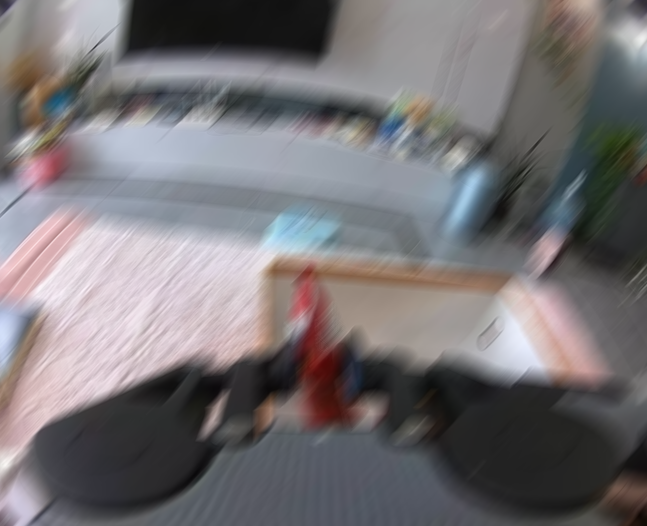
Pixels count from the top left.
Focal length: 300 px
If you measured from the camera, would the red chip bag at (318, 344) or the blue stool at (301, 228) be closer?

The red chip bag.

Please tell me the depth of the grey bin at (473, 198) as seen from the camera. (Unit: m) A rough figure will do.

1.4 m.

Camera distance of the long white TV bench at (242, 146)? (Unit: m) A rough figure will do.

1.4 m.

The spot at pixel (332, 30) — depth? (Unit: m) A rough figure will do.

1.2 m.

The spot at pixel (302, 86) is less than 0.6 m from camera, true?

Nope.

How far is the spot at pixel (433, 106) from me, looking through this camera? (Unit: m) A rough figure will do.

1.5 m.

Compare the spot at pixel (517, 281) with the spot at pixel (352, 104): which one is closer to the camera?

The spot at pixel (517, 281).

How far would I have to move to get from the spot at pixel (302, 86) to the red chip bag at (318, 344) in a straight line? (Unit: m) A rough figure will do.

1.7 m.

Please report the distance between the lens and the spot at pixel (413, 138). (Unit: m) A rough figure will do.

1.5 m.

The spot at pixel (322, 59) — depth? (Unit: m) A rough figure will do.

1.3 m.

